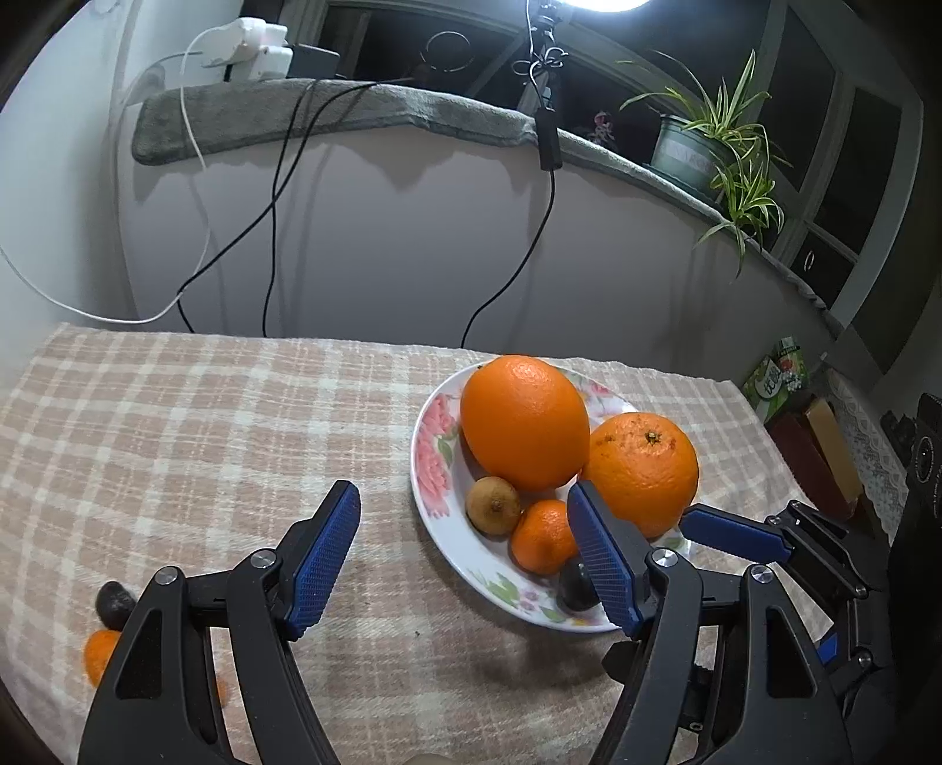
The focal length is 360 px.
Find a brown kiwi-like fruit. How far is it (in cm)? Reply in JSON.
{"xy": [492, 503], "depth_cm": 16.4}
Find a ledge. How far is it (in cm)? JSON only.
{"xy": [443, 115], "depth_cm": 27.0}
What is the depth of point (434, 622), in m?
0.144
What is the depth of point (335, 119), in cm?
25.7
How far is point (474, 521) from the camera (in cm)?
16.6
